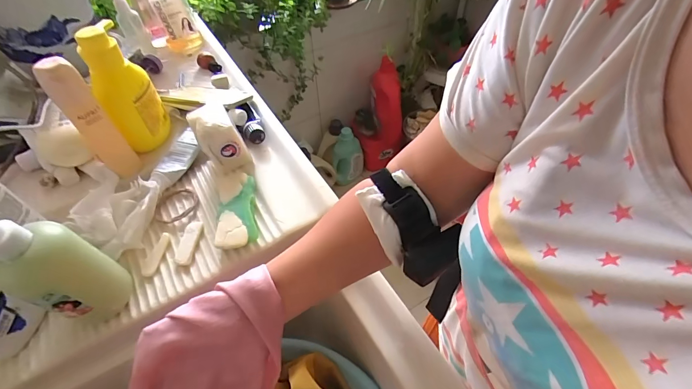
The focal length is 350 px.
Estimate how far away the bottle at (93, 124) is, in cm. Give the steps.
Opposite edges: (43, 58), (132, 176)
Actual size: about 19.1 cm
Apparent size = sqrt((132 - 43)^2 + (176 - 58)^2) = 148 px
Distance = focal length * actual size / apparent size = 350 * 19.1 / 148 = 45.2 cm
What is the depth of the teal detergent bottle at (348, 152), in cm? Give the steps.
Opposite edges: (347, 126), (347, 185)
Actual size: about 28.5 cm
Apparent size = 185 - 126 = 59 px
Distance = focal length * actual size / apparent size = 350 * 28.5 / 59 = 169.1 cm
